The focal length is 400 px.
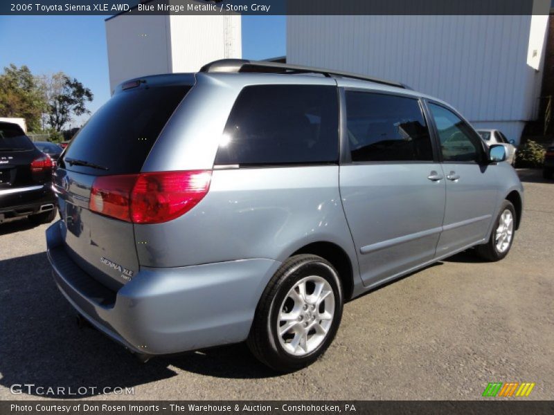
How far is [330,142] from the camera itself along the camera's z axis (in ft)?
8.46

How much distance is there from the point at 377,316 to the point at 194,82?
7.39 ft

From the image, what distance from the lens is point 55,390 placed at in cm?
229

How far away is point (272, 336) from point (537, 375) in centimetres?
166

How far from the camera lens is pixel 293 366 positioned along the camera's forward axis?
2.40 metres

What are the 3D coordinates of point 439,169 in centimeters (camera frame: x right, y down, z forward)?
(138, -33, 339)

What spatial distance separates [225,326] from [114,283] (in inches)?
25.0

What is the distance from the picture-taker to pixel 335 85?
271cm

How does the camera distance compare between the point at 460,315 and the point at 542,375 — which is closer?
the point at 542,375

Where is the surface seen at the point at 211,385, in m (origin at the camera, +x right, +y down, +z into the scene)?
(-0.38, 1.04, 2.34)

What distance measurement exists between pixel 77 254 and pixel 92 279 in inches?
11.6

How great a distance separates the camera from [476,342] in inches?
112

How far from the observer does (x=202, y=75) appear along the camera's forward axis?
2215 mm

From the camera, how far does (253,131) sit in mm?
2229

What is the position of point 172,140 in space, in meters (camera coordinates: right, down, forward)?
(-0.52, -0.33, 1.98)

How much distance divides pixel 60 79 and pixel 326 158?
52245 mm

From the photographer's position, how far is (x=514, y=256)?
482 centimetres

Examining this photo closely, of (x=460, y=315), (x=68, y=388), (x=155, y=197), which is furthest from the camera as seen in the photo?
(x=460, y=315)

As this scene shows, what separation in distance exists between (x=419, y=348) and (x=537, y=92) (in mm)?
21582

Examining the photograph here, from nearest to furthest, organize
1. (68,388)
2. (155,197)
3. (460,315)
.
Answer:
(155,197) → (68,388) → (460,315)

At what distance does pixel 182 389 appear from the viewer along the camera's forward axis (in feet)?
7.57

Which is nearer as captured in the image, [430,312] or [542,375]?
[542,375]
